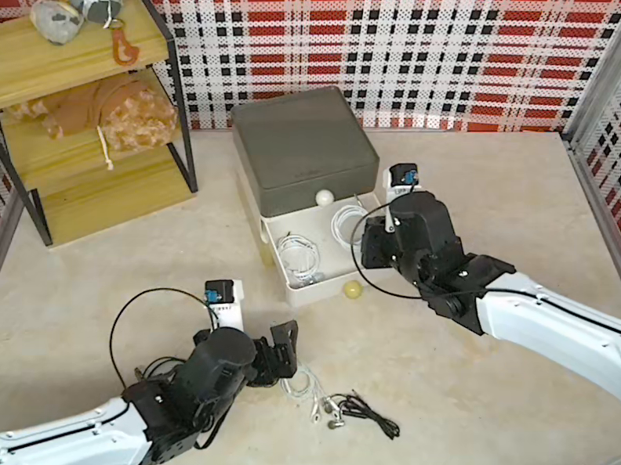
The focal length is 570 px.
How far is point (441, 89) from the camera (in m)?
1.22
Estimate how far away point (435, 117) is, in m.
1.28
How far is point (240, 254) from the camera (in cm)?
105.8
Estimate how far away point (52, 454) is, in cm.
50.2
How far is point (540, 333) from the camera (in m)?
0.55
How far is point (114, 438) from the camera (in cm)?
55.7
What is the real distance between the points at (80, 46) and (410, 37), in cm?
60.9
